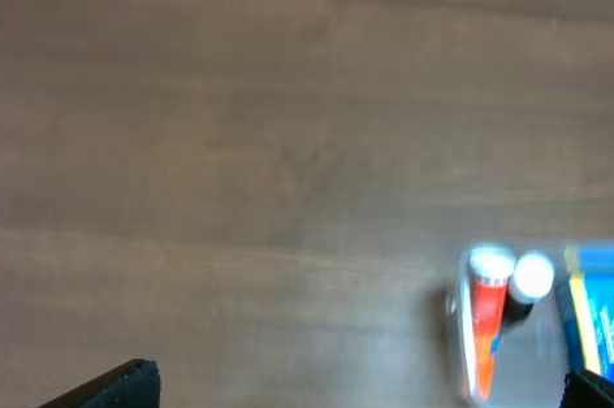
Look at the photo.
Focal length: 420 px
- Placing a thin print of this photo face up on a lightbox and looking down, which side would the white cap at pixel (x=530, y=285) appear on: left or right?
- Right
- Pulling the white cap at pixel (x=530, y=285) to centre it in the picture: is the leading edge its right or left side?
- Left
